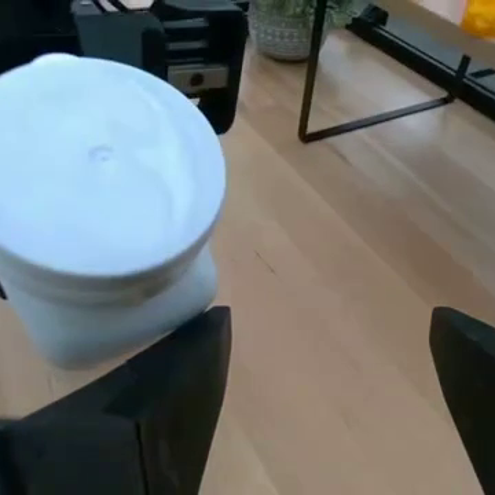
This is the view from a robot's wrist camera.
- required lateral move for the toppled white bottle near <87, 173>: Left.
